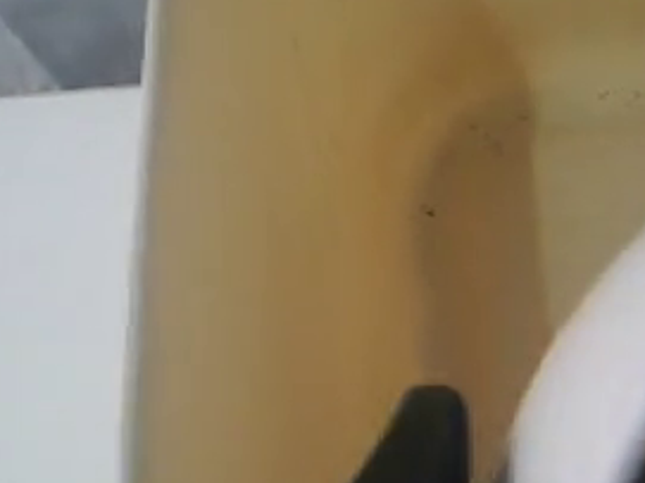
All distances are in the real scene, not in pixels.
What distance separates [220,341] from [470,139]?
0.162m

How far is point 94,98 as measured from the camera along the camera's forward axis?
1.165 feet

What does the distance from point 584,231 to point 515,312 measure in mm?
29

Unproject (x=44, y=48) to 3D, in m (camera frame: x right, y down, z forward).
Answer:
(-0.106, -0.075, 0.470)

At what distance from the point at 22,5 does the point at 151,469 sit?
1.091 feet

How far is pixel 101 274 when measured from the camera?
330 millimetres

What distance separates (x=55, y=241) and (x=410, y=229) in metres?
0.099

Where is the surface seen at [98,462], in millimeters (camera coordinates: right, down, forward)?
(-54, 54, 308)

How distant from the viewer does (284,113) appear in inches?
9.15

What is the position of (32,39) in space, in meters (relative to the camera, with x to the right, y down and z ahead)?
(-0.110, -0.078, 0.466)

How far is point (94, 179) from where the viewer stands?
343mm

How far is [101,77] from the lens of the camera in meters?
0.481

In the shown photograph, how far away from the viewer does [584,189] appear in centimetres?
30.7

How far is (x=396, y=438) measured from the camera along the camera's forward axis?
104mm

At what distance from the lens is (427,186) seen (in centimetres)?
31.7

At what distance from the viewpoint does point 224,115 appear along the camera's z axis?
197 millimetres

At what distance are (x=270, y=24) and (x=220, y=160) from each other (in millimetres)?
47

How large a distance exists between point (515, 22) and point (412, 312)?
3.39 inches
